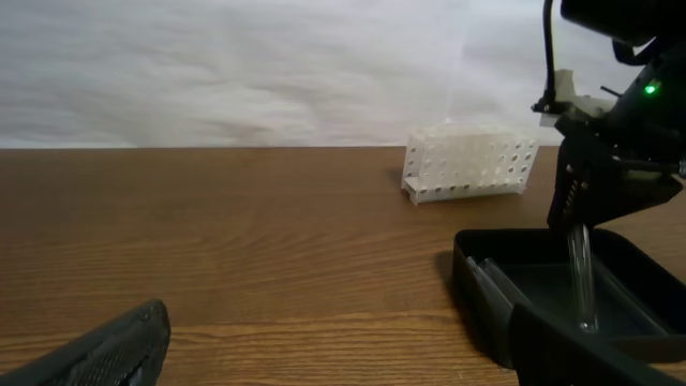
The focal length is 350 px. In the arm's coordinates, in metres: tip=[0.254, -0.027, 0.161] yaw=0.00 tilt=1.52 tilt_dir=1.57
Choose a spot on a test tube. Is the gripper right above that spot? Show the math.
Test tube: at (581, 269)
Going straight down, the gripper lands: below the image
Gap right in the image ~ 0.208 m
Gap up in the image ~ 0.161 m
Image right, in the arm's axes = (cos(yaw), sin(yaw)) = (cos(0.00), sin(0.00)) = (1.000, 0.000)
Image up, in the arm's axes = (-sin(yaw), cos(yaw)) = (0.000, 1.000)
Move = gap right * image right + gap up * image up = 0.208 * (1.000, 0.000) + 0.161 * (0.000, 1.000) = (0.208, 0.161) m
New position = tip + move = (0.254, -0.027) + (0.208, 0.161) = (0.462, 0.134) m
Distance to move = sqrt(0.208**2 + 0.161**2) = 0.263 m
Lined up (within 0.02 m)? 0.263 >= 0.02, so no
